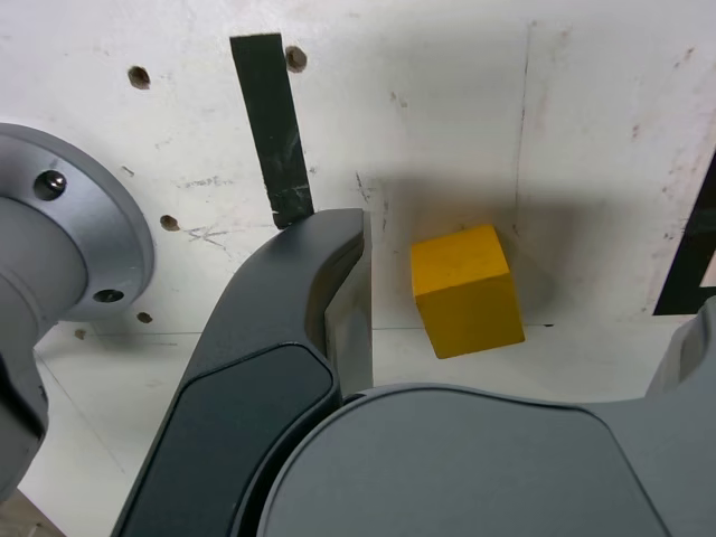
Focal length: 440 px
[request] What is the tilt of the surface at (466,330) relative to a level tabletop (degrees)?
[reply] 1
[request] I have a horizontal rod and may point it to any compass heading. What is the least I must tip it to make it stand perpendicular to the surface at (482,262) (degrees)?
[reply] 3
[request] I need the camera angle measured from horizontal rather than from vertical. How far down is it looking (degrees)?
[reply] 55
